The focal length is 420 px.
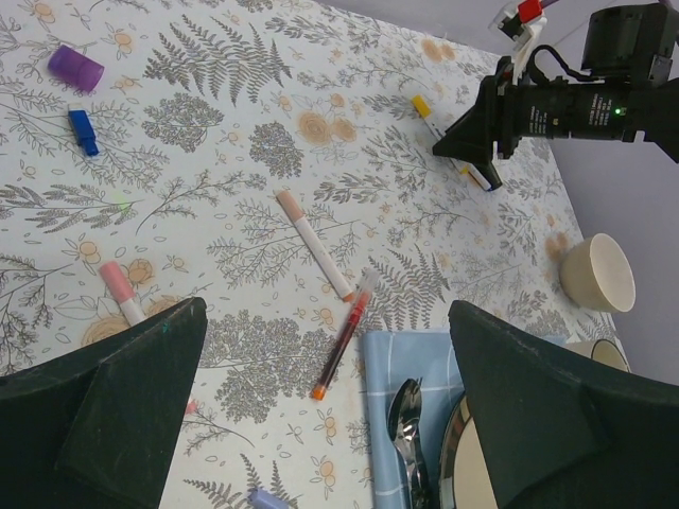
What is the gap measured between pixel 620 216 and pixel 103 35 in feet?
2.550

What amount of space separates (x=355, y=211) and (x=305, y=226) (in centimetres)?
7.5

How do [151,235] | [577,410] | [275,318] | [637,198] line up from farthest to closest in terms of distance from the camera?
[637,198] > [275,318] > [151,235] > [577,410]

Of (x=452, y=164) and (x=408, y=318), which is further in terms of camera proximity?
(x=452, y=164)

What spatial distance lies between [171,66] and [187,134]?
0.069 m

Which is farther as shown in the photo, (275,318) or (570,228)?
(570,228)

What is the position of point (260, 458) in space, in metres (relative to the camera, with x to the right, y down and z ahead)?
(-0.055, 0.156, 0.322)

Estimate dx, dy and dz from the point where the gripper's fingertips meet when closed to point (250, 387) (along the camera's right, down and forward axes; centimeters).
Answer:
(-6.3, 8.6, 18.4)

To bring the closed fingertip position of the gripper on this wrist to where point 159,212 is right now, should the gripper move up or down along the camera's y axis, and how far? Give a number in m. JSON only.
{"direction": "up", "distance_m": 0.055}

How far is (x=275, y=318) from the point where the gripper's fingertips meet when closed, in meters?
0.220

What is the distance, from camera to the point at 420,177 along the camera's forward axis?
52.0 centimetres

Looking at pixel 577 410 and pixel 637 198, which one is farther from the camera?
pixel 637 198

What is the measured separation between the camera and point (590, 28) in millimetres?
405

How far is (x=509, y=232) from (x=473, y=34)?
33.6 cm

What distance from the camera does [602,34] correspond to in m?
0.390

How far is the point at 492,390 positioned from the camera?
11.1cm

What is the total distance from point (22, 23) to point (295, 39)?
0.849 feet

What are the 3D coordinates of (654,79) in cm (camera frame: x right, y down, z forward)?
(29.6, -16.4, 37.7)

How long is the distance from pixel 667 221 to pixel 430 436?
549mm

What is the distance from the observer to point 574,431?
2.92 inches

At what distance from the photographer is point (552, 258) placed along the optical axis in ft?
2.078

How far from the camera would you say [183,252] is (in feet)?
1.098

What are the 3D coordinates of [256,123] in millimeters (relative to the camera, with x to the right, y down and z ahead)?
(-74, -133, 409)

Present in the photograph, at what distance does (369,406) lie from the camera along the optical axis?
0.378 meters

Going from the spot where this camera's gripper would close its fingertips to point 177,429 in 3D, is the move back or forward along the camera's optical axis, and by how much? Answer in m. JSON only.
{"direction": "back", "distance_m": 0.026}

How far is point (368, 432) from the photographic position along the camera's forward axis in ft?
1.242

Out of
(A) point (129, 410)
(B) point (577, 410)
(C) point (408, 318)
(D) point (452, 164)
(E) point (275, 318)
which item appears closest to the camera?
(B) point (577, 410)
